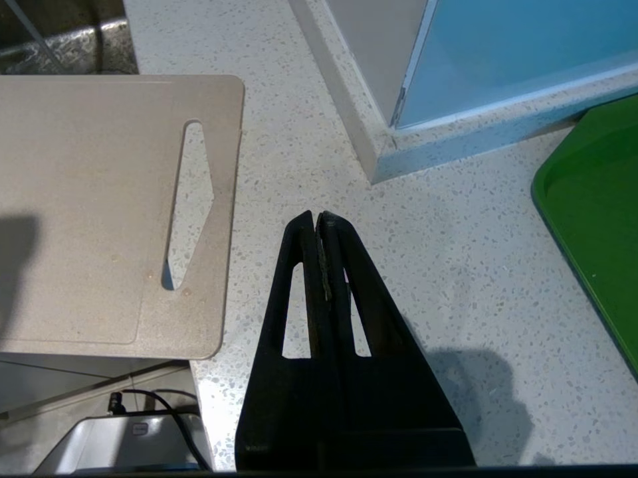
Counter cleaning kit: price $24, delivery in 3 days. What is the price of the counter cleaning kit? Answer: It is $24
Which one is closer to the lens, the green tray located at (636,219) or point (8,439), in this image? Answer: The green tray located at (636,219)
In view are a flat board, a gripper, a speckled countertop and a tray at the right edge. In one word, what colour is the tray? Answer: Green
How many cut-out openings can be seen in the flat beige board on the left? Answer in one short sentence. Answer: There is one opening in the board.
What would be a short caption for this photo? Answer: Black gripper above a speckled counter
